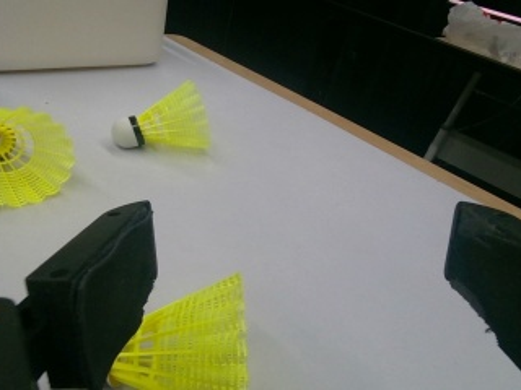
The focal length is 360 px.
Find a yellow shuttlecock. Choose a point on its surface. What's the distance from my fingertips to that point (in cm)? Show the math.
Where the fingertips would meet: pixel (297, 215), depth: about 11.2 cm
Yellow shuttlecock: pixel (12, 155), depth: about 25.2 cm
Forward = object depth - fingertip depth = 25.2 - 11.2 = 14.0 cm
Right of the fingertips: about -19.4 cm
Down from the fingertips: about -3.5 cm
Distance = sqrt(forward^2 + right^2 + down^2) = sqrt(14.0^2 + (-19.4)^2 + (-3.5)^2) = 24.2 cm
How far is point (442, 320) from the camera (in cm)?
24.2
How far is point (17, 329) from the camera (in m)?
0.054
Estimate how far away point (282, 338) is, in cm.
20.1
